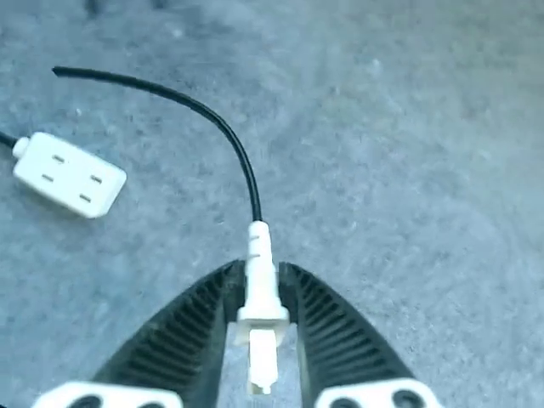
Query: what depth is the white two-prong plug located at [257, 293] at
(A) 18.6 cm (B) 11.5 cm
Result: (B)
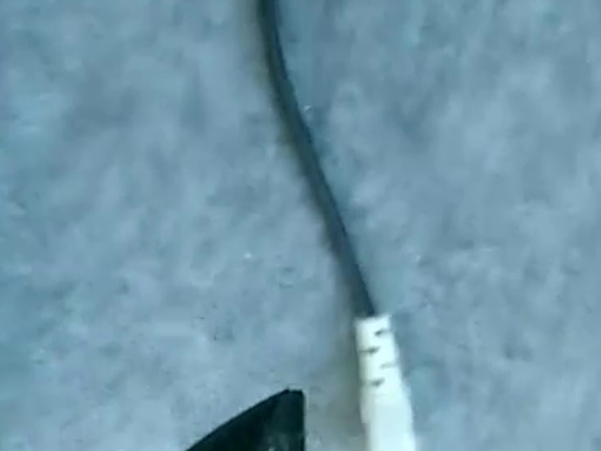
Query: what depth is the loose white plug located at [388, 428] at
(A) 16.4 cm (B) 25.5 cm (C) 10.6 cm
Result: (A)
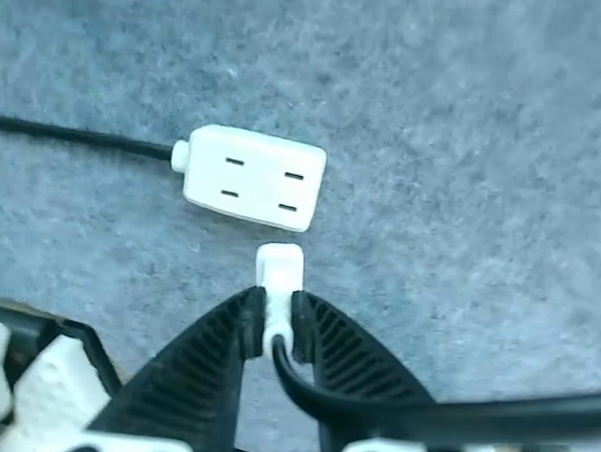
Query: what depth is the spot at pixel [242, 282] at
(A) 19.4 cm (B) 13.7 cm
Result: (A)
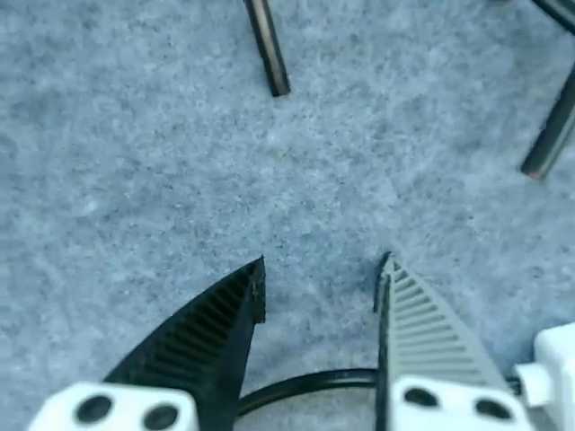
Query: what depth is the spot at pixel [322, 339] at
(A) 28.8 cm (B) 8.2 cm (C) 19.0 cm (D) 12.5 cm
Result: (D)
